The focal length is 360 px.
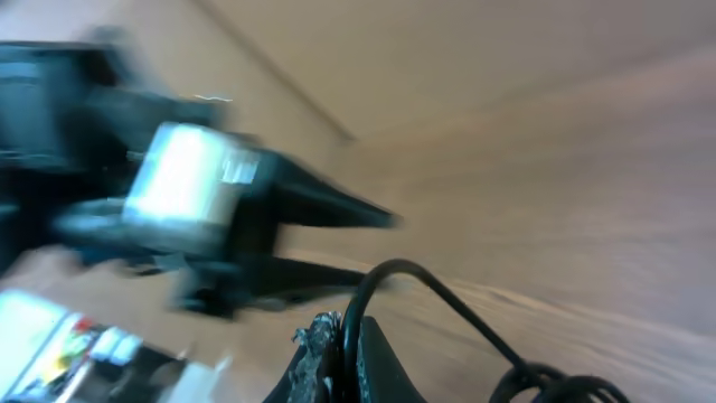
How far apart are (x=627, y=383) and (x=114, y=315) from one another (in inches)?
38.16

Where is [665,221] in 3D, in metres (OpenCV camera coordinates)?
(0.328, 0.023, 0.380)

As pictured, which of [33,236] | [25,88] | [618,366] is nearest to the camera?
[25,88]

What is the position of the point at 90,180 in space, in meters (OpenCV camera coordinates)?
(-0.149, -0.011, 0.203)

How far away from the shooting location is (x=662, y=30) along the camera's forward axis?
1.546ft

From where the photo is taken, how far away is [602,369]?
349mm

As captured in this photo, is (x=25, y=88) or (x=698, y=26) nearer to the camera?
(x=25, y=88)

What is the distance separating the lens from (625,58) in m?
0.524

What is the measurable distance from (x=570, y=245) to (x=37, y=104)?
506 millimetres

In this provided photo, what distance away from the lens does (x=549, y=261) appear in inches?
17.74

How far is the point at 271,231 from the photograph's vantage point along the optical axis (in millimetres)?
222

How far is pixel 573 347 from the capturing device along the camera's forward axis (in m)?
0.379

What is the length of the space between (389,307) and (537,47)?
48.7cm

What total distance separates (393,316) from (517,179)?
0.295m

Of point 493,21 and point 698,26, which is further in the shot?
point 493,21

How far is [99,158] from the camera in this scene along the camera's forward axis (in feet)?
0.629

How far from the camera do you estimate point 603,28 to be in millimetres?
503

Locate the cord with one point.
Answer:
(386, 266)
